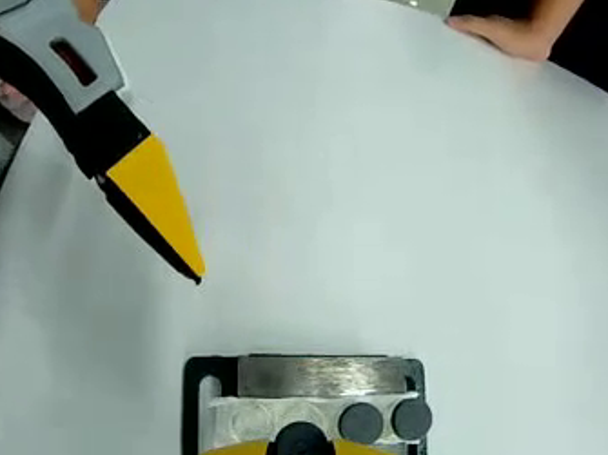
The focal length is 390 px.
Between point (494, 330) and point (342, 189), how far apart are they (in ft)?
0.48

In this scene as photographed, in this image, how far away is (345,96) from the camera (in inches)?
11.91

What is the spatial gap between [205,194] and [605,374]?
35.2cm

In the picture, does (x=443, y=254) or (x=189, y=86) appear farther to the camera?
(x=189, y=86)

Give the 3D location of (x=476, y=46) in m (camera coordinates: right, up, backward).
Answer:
(0.203, 0.217, -0.385)

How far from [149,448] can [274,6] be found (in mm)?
398

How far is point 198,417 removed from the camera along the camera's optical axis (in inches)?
7.14

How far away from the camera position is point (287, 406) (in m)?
0.15

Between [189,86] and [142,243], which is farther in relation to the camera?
[189,86]

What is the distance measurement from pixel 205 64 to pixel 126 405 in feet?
0.87

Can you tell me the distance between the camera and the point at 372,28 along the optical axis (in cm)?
35.7

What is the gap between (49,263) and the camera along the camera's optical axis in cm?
20.6

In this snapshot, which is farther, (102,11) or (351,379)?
(102,11)

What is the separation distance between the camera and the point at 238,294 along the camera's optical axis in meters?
0.22

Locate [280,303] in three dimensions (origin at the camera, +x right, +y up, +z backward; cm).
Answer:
(-1.4, -4.5, -22.1)

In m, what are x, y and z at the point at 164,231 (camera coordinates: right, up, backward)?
(-0.043, -0.001, -0.114)

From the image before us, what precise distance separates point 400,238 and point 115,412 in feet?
0.69

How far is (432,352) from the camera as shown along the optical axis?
0.22 meters

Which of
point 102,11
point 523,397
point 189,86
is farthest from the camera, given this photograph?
point 102,11

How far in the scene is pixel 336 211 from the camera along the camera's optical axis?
25.4 cm

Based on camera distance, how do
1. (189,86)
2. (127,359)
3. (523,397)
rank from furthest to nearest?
(189,86), (523,397), (127,359)

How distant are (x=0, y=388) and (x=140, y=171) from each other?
186mm

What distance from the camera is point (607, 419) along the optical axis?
0.22 metres
